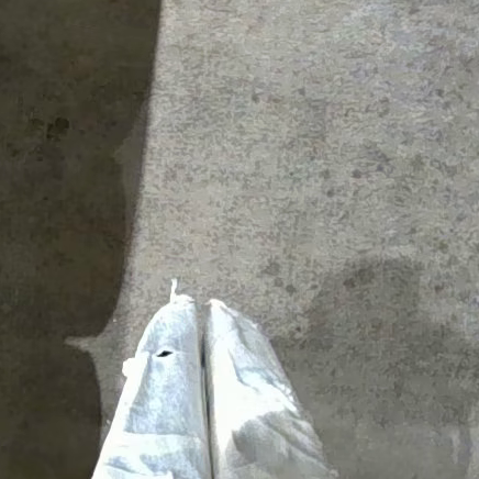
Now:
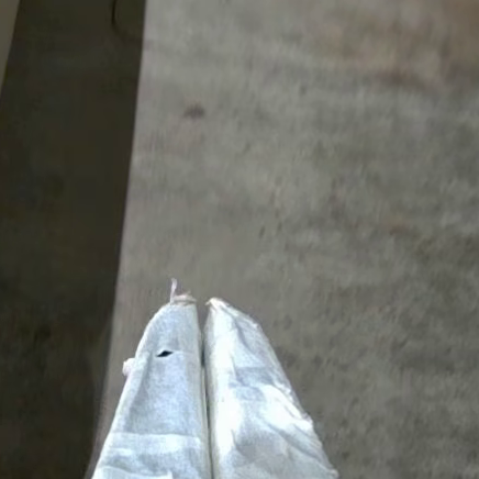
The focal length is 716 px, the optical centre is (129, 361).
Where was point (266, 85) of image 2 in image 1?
out of view
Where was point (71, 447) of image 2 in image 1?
[99, 275]
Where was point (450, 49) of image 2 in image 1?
out of view
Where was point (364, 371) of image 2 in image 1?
[478, 177]
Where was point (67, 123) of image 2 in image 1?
out of view
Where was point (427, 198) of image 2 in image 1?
out of view
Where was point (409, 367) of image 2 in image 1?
out of view
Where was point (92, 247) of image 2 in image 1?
out of view
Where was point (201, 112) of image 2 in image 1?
out of view
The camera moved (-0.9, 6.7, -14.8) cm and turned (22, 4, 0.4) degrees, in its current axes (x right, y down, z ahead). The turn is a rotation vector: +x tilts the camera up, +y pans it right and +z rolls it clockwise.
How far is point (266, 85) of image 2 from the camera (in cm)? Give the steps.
Same point in image 1: out of view, so can't triangulate
Depth by eye ≈ 85.5 cm
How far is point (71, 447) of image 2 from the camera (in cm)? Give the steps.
Same point in image 1: (99, 275)
Lens distortion: small
Corrected for the turn = (99, 275) rotated by (-22, -4, -0.4) degrees = (47, 556)
Parallax in y = 556 − 447 = 109 px
Pixels from centre = 556 − 361 = 195 px
Depth = (focal length × move down − pixels from centre × move ahead) / parallax = (716 × 6.7 − 195 × (-14.8)) / 109 = (4797.2 − (-2886)) / 109 = 7683.2 / 109 = 70.5 cm
